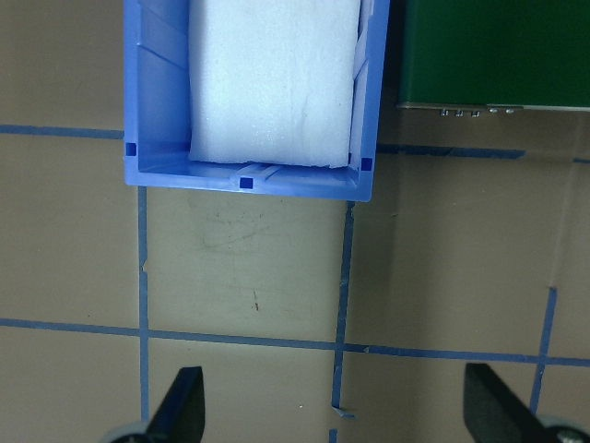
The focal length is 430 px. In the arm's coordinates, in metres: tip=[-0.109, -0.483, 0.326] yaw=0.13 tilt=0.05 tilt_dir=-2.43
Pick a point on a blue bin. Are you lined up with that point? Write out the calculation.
Blue bin: pixel (157, 23)
Spot straight below the gripper: (322, 231)
Gap right in the picture ≈ -0.137 m
Gap up in the picture ≈ 0.197 m
Picture right, in the arm's axes = (cos(yaw), sin(yaw)) = (cos(0.13), sin(0.13)) = (0.992, 0.130)
Picture up, in the arm's axes = (-sin(yaw), cos(yaw)) = (-0.130, 0.992)
Move = gap right × picture right + gap up × picture up = -0.137 × (0.992, 0.130) + 0.197 × (-0.130, 0.992) = (-0.162, 0.178) m
Target = tip + move = (-0.109, -0.483) + (-0.162, 0.178) = (-0.271, -0.305) m
Length of the move = √((-0.162)² + 0.178²) = 0.241 m
Lined up (within 0.02 m)? 0.241 ≥ 0.02, so no
